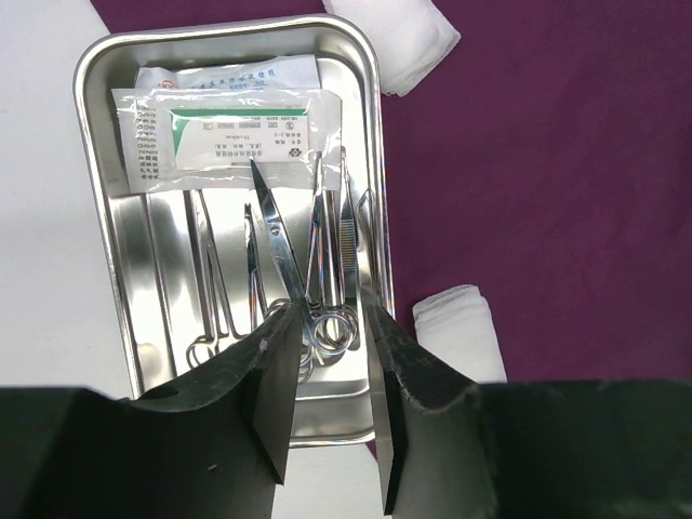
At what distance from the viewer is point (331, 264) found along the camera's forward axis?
0.910ft

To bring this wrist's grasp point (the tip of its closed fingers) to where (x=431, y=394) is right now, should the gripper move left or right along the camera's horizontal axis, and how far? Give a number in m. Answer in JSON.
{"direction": "right", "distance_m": 0.020}

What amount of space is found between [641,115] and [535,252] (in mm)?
105

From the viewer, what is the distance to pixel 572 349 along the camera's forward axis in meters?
0.29

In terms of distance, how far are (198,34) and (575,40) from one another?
0.716 feet

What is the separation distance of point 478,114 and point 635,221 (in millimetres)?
125

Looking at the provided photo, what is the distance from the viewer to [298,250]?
27.8cm

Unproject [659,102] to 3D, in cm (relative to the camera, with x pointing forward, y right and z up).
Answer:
(25.9, 19.2, 10.1)

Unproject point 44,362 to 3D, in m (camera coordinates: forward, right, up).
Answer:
(0.291, -0.212, -0.068)

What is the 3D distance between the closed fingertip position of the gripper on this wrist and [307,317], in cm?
13.5

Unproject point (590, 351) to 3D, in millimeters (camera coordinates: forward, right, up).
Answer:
(288, 166, -59)

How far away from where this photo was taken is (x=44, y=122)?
0.862ft

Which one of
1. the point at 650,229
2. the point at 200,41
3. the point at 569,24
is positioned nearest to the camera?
the point at 200,41

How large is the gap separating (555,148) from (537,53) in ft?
0.19

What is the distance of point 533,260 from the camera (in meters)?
0.28

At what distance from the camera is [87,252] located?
0.28m

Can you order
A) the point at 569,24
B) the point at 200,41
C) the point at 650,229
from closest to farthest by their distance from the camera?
the point at 200,41, the point at 569,24, the point at 650,229

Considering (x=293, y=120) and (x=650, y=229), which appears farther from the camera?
(x=650, y=229)

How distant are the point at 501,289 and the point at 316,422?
0.493 feet

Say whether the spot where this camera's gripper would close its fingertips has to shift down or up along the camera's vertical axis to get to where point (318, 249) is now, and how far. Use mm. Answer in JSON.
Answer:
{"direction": "up", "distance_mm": 27}

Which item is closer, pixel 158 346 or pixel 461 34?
pixel 461 34

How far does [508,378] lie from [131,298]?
0.818ft

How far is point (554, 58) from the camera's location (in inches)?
10.04

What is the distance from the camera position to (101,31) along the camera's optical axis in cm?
25.3

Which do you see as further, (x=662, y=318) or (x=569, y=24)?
(x=662, y=318)

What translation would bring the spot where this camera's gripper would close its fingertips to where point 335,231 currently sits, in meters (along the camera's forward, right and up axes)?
(0.125, -0.003, 0.038)

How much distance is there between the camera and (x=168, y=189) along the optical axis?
26.0 centimetres
